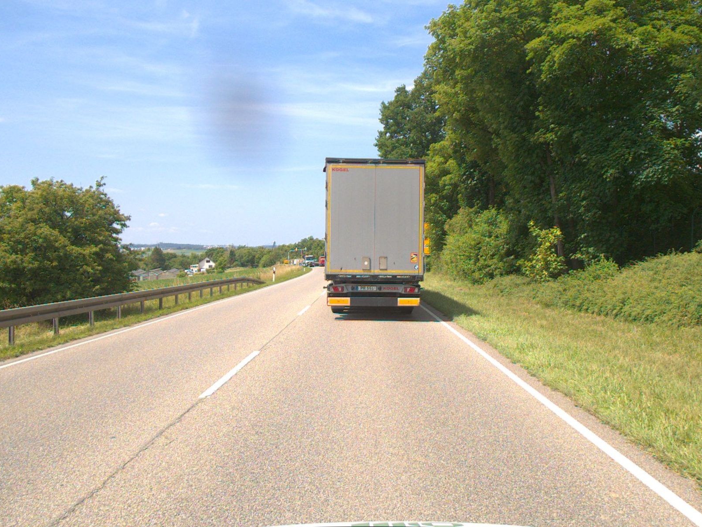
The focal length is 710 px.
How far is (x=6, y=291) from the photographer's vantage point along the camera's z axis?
1903 centimetres

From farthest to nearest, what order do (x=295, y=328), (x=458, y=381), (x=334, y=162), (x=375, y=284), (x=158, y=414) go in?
(x=375, y=284) → (x=334, y=162) → (x=295, y=328) → (x=458, y=381) → (x=158, y=414)

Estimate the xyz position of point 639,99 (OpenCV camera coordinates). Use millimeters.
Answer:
(10606, -5737, 25766)

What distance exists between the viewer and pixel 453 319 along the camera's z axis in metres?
18.9

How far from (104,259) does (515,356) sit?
13.9 metres

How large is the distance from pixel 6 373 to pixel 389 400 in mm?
6173

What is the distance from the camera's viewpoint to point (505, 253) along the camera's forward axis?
34549mm

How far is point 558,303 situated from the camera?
22.5 m

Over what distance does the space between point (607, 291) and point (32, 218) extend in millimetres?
16063

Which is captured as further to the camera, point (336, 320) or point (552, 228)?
point (552, 228)

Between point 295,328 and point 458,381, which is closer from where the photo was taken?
point 458,381

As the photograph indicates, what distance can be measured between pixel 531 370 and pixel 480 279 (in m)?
26.1

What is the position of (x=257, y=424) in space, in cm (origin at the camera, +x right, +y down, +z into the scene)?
(-89, 146, 682)

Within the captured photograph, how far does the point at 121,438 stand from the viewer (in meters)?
6.25

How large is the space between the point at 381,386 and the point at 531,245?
77.9ft

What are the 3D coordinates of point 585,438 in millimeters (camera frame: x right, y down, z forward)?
(2073, 1465, 6199)

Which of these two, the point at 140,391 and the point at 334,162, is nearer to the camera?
the point at 140,391

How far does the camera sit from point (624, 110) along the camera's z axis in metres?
25.7

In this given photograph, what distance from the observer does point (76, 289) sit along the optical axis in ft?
64.6

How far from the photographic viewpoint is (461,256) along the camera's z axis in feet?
128

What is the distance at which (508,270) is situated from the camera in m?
34.5

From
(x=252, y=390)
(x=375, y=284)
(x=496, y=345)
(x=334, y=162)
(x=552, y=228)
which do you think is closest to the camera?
(x=252, y=390)

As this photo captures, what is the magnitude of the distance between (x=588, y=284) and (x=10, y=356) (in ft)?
53.9
